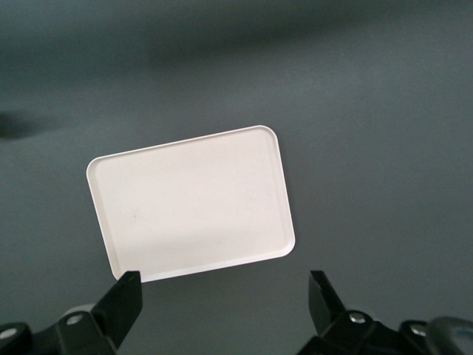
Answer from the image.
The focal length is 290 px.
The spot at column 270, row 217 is 0.0 cm above the work surface.
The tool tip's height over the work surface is 41.9 cm.
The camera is 56.7 cm above the work surface.
